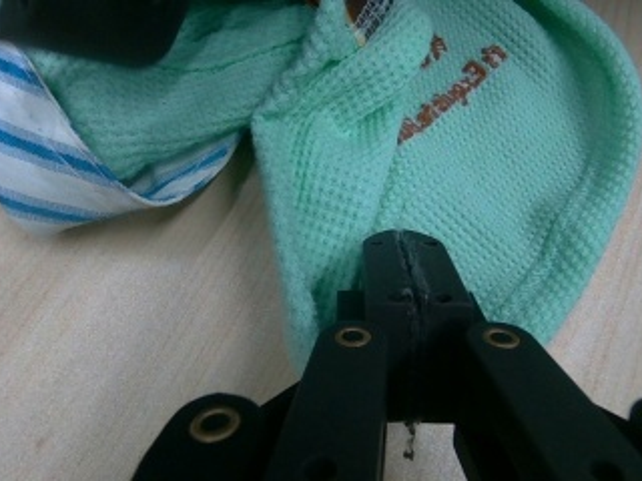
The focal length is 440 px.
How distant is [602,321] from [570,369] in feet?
0.059

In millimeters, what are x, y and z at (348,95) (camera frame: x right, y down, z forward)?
(7, -35, 104)

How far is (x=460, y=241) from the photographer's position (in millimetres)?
108

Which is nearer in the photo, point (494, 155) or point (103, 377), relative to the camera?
point (103, 377)

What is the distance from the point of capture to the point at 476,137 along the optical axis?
0.130 m

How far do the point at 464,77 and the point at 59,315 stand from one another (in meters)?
0.131

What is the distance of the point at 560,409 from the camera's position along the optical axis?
0.048 m

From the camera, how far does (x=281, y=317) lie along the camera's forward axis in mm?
110

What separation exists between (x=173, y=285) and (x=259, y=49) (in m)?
0.062

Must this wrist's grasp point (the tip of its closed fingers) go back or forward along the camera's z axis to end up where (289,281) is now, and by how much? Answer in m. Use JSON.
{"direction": "back", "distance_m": 0.020}

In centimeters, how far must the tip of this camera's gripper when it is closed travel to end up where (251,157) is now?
5.1

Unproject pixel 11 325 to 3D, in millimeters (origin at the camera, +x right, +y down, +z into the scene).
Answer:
(-70, 19, 106)

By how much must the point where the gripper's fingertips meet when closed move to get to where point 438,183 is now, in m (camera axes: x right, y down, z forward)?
(0.011, -0.023, 0.002)

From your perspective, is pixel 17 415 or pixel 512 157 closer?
pixel 17 415

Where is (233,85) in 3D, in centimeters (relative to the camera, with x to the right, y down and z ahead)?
(-2.0, -3.7, 10.5)

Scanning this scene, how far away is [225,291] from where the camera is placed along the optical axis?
111 millimetres

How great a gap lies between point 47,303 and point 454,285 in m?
0.094

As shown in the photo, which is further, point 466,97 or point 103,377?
point 466,97

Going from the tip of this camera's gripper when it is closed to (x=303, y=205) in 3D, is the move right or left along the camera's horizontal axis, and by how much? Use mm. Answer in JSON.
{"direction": "left", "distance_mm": 24}

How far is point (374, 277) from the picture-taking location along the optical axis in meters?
0.077

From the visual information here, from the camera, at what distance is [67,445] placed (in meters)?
0.099

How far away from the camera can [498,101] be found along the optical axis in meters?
0.134

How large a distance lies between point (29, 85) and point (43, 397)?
0.067m

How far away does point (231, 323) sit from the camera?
10.9 centimetres

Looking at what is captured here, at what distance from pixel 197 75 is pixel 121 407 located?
79 mm
